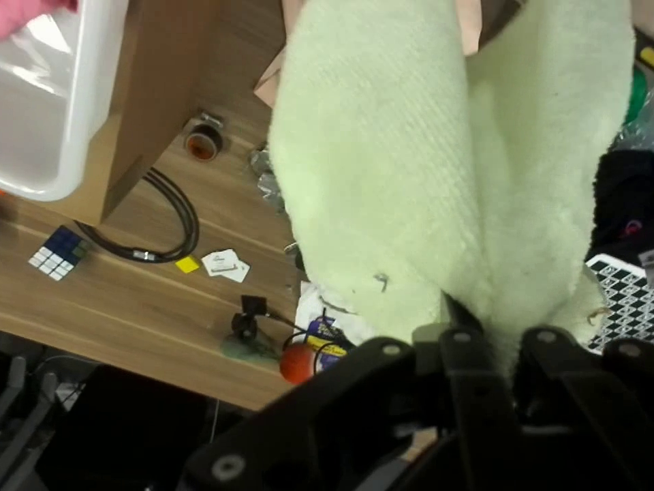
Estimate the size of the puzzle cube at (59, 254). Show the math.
True span ≈ 8.1 cm
Edge pixels: (43, 272), (77, 235)
Apparent span = √((77 - 43)² + (272 - 235)²) = 50 px
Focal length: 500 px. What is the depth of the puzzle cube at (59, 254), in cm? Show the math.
Distance = focal length · true span / apparent span = 500 · 8.1 / 50 = 81.0 cm
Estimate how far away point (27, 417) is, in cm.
252.0
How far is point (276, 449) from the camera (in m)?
0.09
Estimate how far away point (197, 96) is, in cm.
68.5
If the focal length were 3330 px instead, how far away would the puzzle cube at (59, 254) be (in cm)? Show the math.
Distance = focal length · true span / apparent span = 3330 · 8.1 / 50 = 539.5 cm
